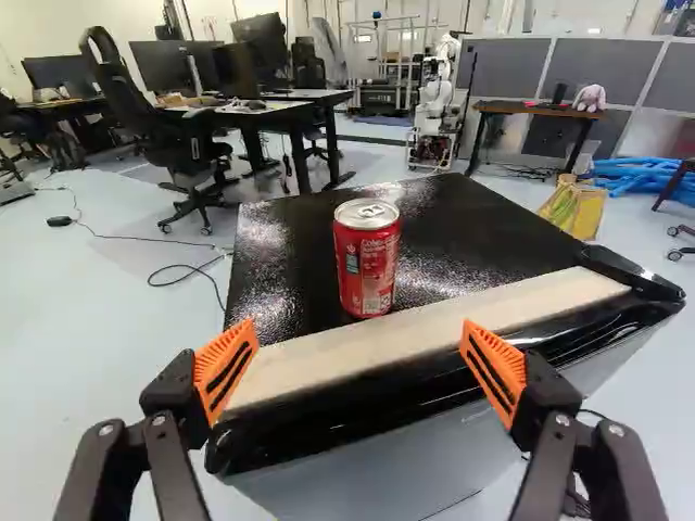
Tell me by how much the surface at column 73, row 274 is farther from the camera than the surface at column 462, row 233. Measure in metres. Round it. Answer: 1.2
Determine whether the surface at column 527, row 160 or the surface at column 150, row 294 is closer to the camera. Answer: surface at column 150, row 294
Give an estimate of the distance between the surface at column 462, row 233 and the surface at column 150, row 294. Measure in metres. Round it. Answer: 1.7
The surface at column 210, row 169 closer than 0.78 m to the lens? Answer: No
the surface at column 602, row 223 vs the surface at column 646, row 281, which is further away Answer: surface at column 602, row 223
